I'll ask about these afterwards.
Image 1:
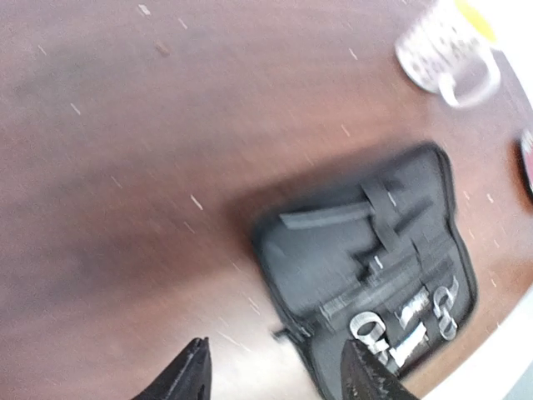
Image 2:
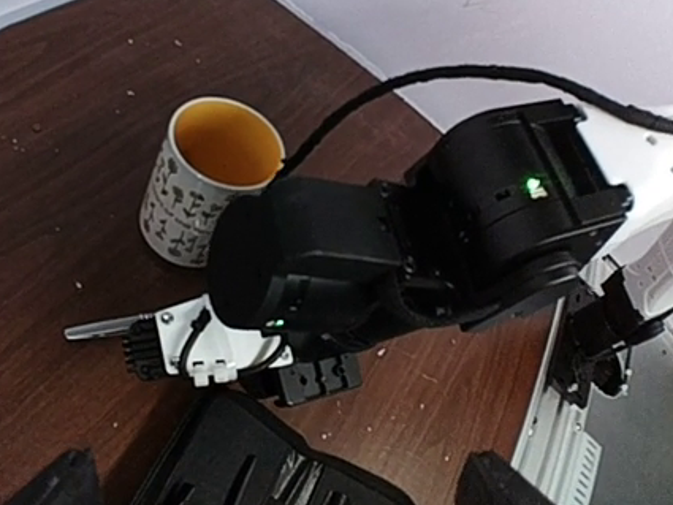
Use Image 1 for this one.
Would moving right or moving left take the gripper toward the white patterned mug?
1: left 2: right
2
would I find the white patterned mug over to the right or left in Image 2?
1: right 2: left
2
